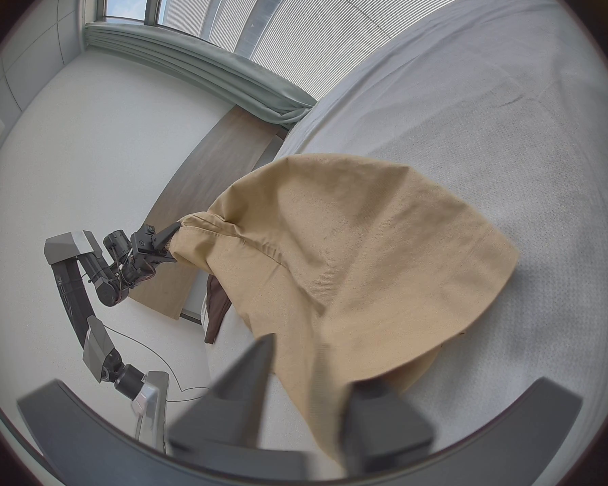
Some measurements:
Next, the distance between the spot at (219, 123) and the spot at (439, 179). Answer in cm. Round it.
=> 135
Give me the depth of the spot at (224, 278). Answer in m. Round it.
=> 0.23
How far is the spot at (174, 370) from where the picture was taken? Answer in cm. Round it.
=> 66
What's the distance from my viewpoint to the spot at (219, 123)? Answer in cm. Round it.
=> 99
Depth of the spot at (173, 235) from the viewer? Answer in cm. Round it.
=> 28
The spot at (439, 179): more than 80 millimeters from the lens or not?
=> Yes.
